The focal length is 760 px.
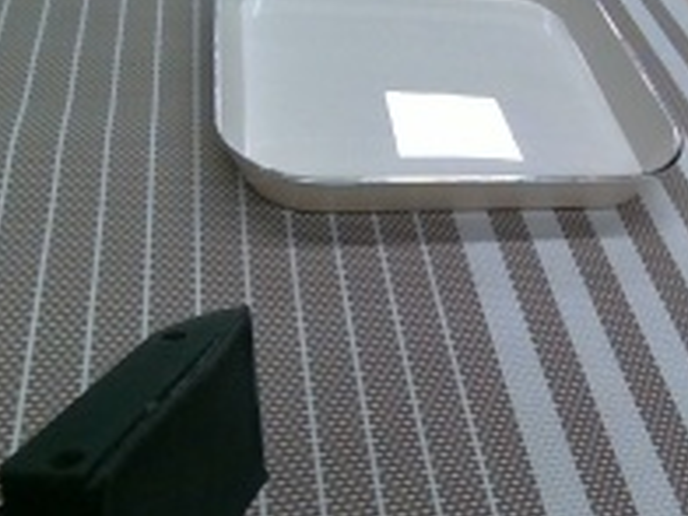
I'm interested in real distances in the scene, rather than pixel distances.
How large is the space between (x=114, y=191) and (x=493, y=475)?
0.450 feet

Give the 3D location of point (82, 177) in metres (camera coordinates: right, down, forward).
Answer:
(-0.074, -0.023, 0.242)

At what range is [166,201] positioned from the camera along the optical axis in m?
0.24

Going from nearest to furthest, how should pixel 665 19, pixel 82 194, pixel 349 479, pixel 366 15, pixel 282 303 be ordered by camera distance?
pixel 349 479 < pixel 282 303 < pixel 82 194 < pixel 366 15 < pixel 665 19

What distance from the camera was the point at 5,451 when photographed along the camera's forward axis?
0.590 ft

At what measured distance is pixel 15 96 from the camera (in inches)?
10.51

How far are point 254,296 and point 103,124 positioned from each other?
0.09 metres

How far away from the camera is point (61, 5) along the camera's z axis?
0.30m

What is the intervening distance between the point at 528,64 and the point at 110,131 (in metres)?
0.15

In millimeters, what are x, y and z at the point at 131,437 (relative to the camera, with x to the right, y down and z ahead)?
(-19, 16, 73)

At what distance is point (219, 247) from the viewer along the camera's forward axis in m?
0.23

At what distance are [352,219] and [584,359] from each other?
0.08 m

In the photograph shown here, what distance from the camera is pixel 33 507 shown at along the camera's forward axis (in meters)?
0.07

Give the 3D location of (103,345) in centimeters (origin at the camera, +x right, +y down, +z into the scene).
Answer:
(-5.7, 2.2, 20.0)

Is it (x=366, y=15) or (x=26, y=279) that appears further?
(x=366, y=15)

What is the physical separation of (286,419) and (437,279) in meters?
0.06

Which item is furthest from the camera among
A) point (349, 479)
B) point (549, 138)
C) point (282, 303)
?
point (549, 138)

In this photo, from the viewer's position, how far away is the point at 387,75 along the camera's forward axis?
289mm

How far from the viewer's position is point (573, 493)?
173mm

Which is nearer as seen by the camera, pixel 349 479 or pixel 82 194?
pixel 349 479

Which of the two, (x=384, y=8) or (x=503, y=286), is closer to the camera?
(x=503, y=286)

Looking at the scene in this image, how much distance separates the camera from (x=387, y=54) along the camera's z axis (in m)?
0.30

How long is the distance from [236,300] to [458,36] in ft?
0.53
